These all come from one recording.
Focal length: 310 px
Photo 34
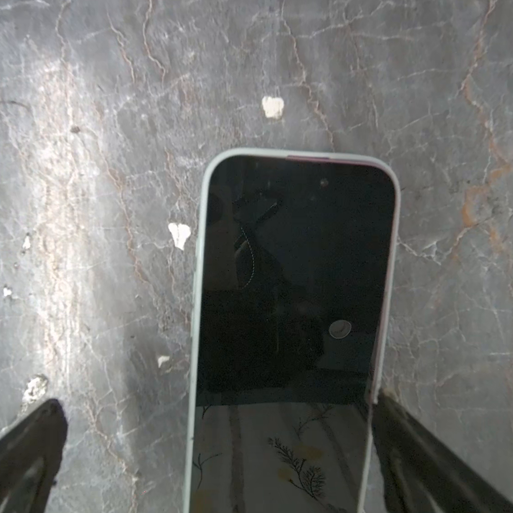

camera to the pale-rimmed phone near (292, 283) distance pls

About 118 millimeters

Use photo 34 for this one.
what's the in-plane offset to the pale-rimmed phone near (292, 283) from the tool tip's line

Right by 31 millimeters / up by 21 millimeters

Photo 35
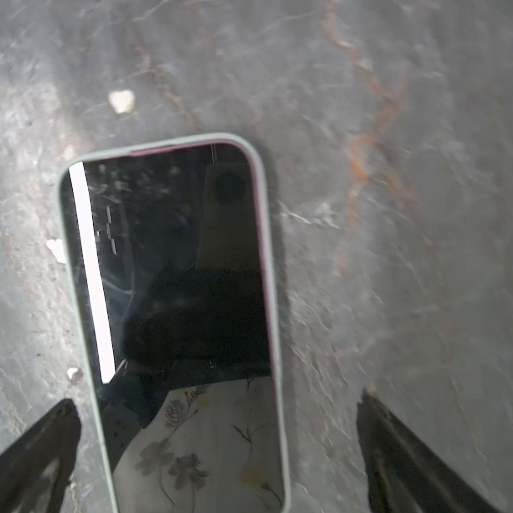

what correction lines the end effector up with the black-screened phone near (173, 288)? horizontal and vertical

Left by 14 millimeters / up by 21 millimeters

